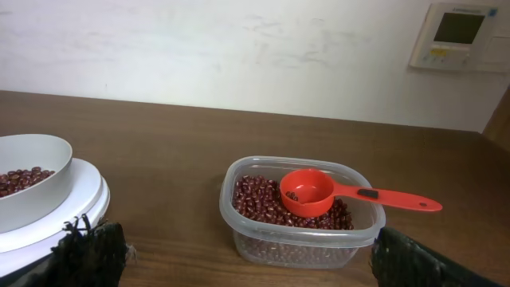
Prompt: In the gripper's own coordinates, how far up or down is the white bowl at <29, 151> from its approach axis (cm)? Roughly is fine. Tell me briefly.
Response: Move the gripper 6 centimetres down.

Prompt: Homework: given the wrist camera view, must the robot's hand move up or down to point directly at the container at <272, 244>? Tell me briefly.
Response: Looks like down.

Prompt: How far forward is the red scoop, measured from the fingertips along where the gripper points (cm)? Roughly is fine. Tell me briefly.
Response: 17 centimetres along the approach axis.

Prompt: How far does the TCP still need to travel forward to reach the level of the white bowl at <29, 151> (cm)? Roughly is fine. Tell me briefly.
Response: It's 19 centimetres.

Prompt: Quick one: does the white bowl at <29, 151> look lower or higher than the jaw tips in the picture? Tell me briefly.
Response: The white bowl at <29, 151> is higher in the picture.

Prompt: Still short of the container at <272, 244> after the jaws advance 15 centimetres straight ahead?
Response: No

